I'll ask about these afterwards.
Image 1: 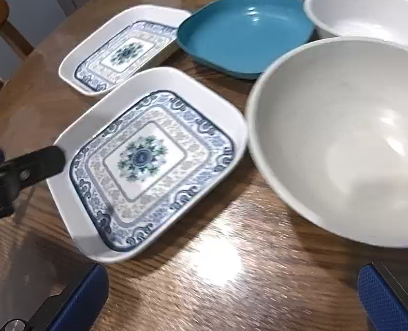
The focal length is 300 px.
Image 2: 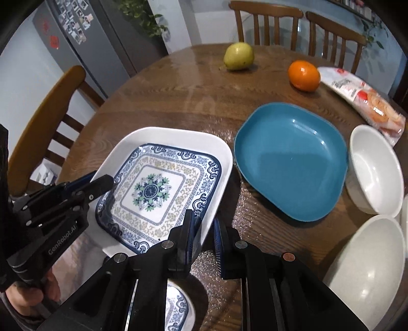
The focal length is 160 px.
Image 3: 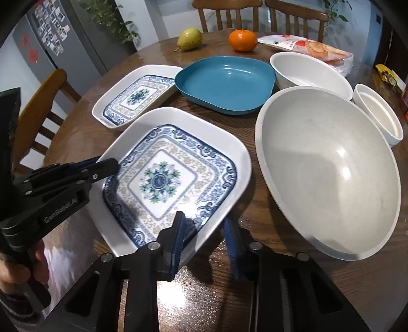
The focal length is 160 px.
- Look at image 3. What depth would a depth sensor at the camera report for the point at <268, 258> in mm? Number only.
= 65
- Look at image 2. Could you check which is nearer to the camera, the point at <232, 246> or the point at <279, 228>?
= point at <232, 246>
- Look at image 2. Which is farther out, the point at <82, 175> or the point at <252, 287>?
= point at <82, 175>
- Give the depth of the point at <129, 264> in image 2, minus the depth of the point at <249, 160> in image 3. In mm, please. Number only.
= -69
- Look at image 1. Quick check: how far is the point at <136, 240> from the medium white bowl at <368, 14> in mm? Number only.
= 295
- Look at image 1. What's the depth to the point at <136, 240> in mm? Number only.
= 195
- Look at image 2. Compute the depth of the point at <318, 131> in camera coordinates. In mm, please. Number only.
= 152
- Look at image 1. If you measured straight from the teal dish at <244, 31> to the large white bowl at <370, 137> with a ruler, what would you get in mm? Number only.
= 177
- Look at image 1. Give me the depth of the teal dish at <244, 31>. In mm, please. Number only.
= 287
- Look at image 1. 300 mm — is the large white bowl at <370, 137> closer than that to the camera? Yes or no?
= Yes.
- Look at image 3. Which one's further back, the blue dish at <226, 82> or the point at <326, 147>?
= blue dish at <226, 82>
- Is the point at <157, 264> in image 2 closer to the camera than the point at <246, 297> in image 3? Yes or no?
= Yes.
